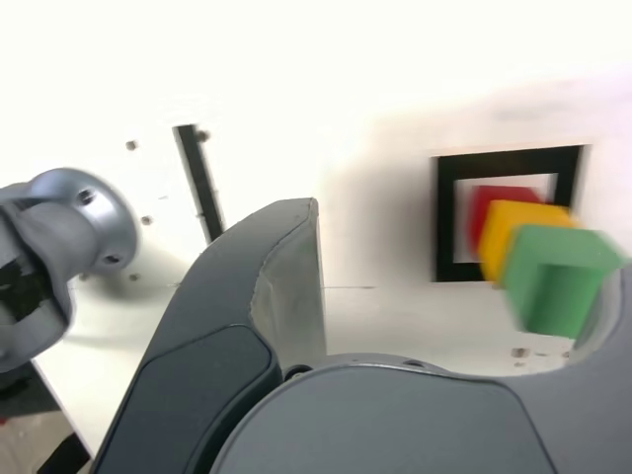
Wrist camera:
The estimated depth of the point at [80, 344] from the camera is 43.6 centimetres.
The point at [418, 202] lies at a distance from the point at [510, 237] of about 9.1 centimetres.
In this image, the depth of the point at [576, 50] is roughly 22.8 centimetres.
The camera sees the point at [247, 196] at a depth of 31.1 centimetres.
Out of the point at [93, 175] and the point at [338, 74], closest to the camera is the point at [338, 74].
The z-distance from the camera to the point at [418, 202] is 28.9 centimetres.
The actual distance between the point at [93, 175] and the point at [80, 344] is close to 22.1 centimetres.
